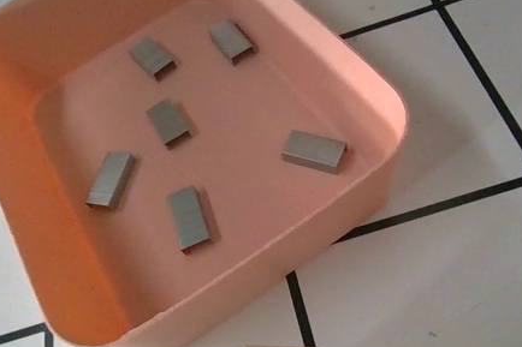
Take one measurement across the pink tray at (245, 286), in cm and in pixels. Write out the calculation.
Real span ≈ 13.2 cm
Edge pixels: (9, 230), (325, 25)
Span in the image = √((325 - 9)² + (230 - 25)²) = 377 px
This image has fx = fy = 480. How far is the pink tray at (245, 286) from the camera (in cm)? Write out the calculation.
Distance from the camera = focal length × real span / span in the image = 480 × 13.2 / 377 = 16.8 cm
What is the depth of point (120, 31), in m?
0.251
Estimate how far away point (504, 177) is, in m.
0.177
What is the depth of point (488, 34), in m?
0.208
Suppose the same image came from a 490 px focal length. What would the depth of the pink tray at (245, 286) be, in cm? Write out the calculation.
Distance from the camera = focal length × real span / span in the image = 490 × 13.2 / 377 = 17.2 cm
